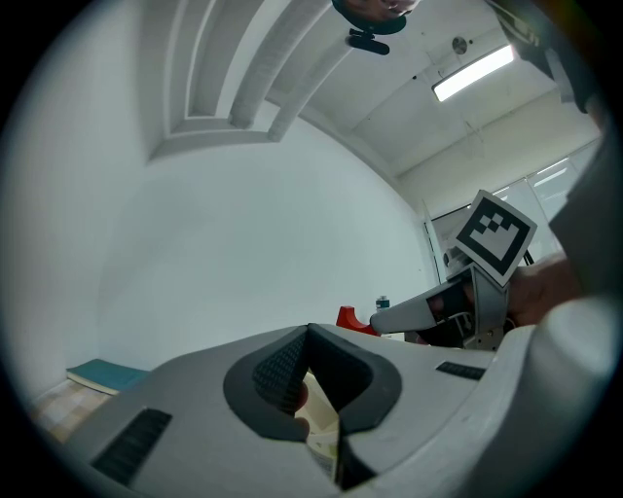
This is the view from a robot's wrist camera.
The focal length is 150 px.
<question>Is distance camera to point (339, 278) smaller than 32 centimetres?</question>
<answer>no</answer>
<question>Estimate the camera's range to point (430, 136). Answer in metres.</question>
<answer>1.755 metres or so.</answer>
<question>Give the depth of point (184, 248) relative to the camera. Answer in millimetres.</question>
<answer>The camera is 377 millimetres from point (184, 248).</answer>
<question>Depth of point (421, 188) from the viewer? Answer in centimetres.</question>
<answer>Looks like 232.6 centimetres.</answer>
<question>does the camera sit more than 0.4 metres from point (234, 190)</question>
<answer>yes</answer>
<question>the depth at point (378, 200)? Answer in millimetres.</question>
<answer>Its depth is about 1316 millimetres.</answer>
